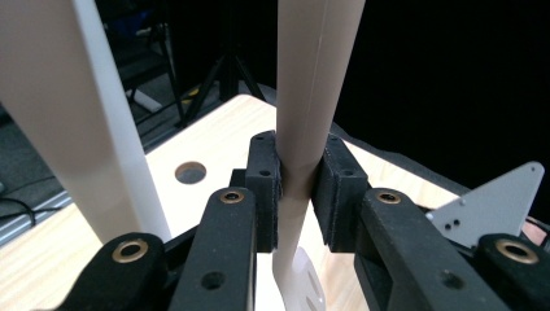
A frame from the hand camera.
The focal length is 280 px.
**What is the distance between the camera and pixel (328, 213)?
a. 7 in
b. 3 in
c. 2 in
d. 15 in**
b

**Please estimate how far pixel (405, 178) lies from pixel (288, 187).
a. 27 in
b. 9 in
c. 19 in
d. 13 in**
c

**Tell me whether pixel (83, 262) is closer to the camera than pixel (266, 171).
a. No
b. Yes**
a

